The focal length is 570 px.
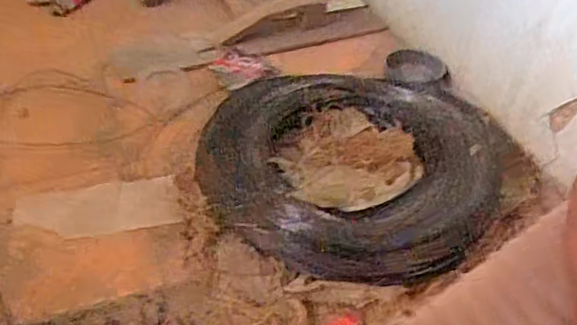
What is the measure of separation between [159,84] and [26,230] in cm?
29.2

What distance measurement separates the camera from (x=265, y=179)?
2.222 ft

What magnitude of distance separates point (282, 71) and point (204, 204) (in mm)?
338

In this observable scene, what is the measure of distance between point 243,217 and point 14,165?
0.308 meters

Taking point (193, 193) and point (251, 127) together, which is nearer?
point (193, 193)

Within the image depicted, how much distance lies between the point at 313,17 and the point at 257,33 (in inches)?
4.46

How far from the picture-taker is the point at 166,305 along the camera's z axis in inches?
23.01

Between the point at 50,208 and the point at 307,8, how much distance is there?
1.791ft

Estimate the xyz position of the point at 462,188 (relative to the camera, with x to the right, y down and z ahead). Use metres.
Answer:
(0.200, 0.029, 0.661)

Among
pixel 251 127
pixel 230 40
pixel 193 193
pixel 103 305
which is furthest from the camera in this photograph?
pixel 230 40

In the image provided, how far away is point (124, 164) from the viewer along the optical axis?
733 millimetres

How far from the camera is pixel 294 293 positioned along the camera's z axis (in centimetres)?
59.6

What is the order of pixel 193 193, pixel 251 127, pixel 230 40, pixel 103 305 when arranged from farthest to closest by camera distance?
pixel 230 40, pixel 251 127, pixel 193 193, pixel 103 305

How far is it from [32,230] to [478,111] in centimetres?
61.2

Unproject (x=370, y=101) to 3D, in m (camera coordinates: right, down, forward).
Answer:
(0.112, -0.083, 0.780)

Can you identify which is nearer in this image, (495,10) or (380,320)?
(380,320)

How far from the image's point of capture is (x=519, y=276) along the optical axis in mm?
389

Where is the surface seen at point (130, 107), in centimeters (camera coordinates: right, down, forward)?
(-22.7, -7.8, 82.4)

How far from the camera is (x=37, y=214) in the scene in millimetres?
650

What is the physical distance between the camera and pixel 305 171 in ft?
2.251

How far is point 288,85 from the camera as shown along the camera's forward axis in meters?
0.789

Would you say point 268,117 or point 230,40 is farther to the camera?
point 230,40

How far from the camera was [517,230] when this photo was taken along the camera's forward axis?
0.652 m
